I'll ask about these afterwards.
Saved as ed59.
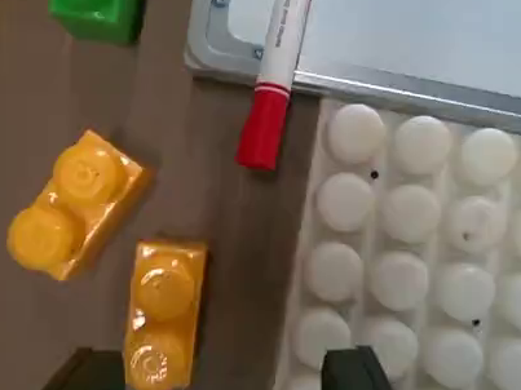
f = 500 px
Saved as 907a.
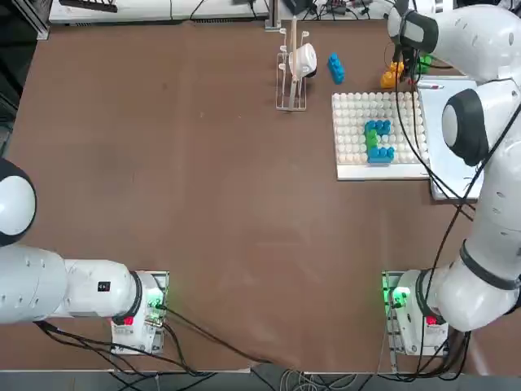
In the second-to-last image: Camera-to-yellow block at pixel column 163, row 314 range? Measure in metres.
Its depth is about 0.205m.
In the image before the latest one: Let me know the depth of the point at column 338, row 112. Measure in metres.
Depth: 0.226m.
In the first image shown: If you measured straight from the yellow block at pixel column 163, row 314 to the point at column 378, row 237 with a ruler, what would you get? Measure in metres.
It's about 0.102m.
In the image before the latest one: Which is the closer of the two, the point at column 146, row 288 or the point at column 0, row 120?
The nearer one is the point at column 146, row 288.
